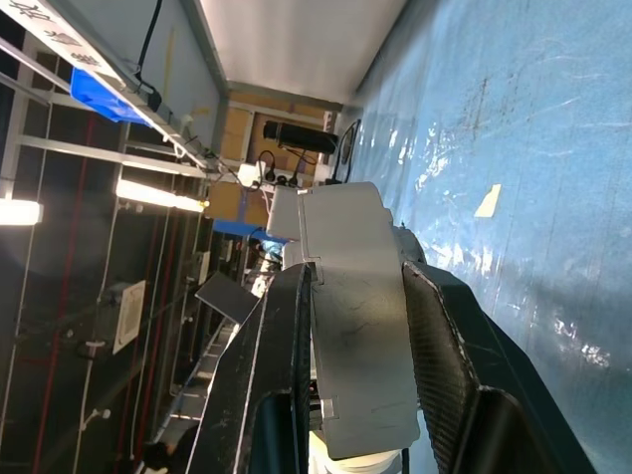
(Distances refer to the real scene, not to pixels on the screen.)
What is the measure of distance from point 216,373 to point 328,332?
0.036 meters

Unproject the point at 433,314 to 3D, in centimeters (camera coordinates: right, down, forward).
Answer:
(2.3, 1.5, 7.7)

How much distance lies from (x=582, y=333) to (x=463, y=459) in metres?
0.118

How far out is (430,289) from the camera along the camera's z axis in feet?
0.263

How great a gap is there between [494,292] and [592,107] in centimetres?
10.4

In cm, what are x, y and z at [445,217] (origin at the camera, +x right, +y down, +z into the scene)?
(10.2, -1.6, 31.3)

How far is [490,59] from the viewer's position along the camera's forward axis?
29.2 centimetres

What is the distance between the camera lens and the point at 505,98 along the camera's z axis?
0.260 meters

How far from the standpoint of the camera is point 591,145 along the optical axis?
0.566 feet

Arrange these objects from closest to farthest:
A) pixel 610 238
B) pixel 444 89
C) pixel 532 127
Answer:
pixel 610 238
pixel 532 127
pixel 444 89

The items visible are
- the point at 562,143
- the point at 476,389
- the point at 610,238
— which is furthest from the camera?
the point at 562,143

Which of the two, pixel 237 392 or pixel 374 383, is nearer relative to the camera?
pixel 237 392

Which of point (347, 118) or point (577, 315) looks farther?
point (347, 118)

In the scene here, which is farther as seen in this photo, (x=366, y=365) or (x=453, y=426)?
(x=366, y=365)

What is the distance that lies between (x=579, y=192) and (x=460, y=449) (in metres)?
0.151

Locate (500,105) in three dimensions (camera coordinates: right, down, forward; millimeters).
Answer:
(123, -89, 264)

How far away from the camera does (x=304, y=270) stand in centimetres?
8.9

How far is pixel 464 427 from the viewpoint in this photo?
0.209 ft

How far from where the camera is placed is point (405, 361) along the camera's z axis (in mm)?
97

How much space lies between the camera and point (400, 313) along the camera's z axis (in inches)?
3.78

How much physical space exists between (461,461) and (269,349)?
37 mm

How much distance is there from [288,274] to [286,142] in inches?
39.47

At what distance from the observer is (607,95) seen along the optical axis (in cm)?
17.1
